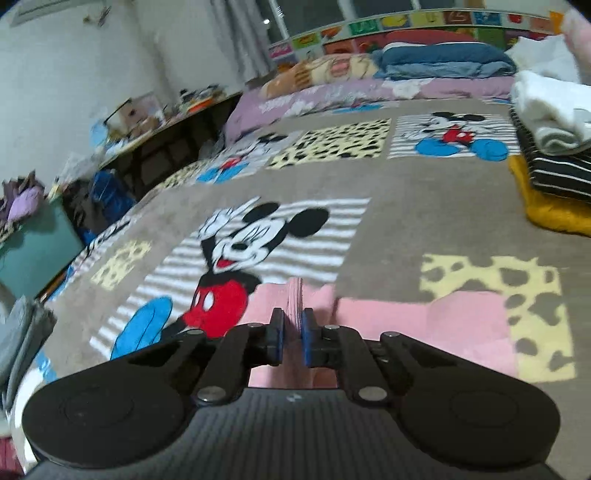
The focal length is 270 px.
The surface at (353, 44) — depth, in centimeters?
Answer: Close to 113.6 cm.
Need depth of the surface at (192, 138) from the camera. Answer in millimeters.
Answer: About 1969 mm from the camera.
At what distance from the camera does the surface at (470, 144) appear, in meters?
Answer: I'd estimate 0.396 m.
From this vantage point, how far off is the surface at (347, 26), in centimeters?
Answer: Somewhere near 107.6 cm.
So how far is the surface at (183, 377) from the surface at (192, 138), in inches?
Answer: About 88.4 in.
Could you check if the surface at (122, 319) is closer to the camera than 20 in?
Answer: yes
